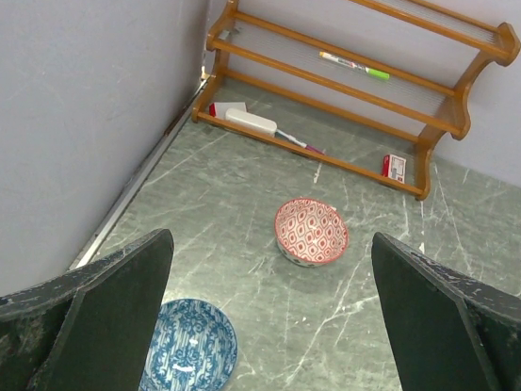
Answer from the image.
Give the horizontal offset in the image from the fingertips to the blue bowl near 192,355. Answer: Roughly 104 mm to the left.
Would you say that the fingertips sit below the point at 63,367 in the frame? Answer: No.
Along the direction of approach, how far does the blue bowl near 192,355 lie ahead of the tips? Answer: Around 58 mm to go.
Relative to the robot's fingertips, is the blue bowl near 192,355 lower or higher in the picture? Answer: In the picture, the blue bowl near 192,355 appears lower than the robot's fingertips.
